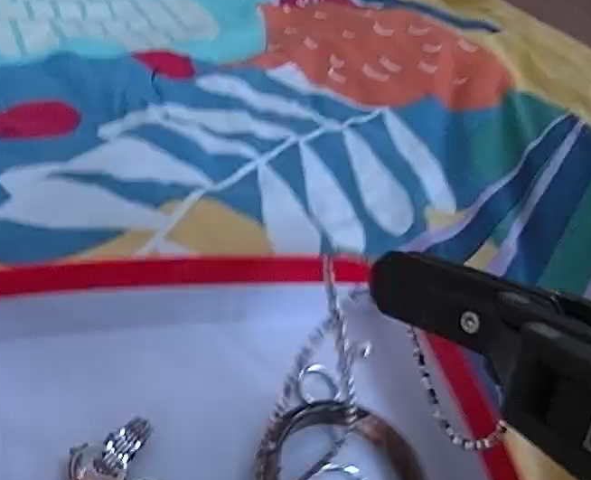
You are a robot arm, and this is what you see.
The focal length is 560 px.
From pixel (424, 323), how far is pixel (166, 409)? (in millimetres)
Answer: 111 millimetres.
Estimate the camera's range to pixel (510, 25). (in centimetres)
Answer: 59.5 centimetres.
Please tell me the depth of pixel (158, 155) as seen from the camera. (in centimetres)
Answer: 31.2 centimetres.
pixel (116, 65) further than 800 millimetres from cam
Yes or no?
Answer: No.
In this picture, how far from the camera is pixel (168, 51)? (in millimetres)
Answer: 464 millimetres.
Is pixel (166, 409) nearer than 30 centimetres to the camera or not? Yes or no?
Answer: Yes.
